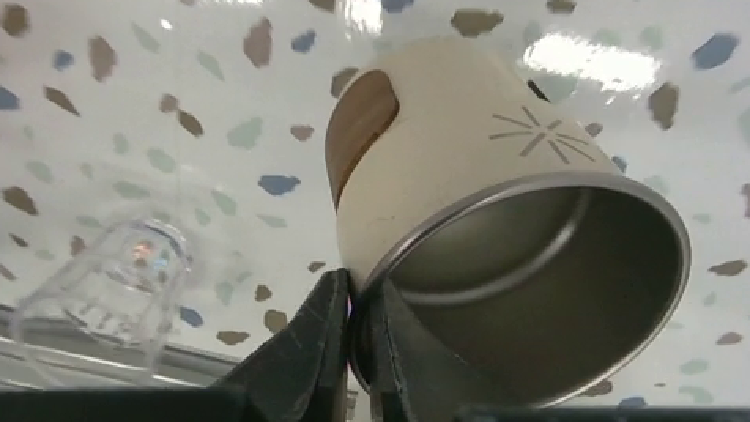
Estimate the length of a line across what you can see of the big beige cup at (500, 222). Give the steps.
Physical size ≈ 10.5 cm
Edge pixels: (333, 116), (661, 325)
Size in pixels = √((661 − 333)² + (325 − 116)²) = 389 px
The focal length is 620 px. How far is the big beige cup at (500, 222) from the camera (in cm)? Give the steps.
Depth = focal length × physical size / size in pixels = 620 × 10.5 / 389 = 16.7 cm
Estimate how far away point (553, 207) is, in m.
0.176
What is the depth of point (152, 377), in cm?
37.8
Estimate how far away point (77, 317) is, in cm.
35.9
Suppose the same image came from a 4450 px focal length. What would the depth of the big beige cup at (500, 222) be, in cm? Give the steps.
Depth = focal length × physical size / size in pixels = 4450 × 10.5 / 389 = 120.1 cm
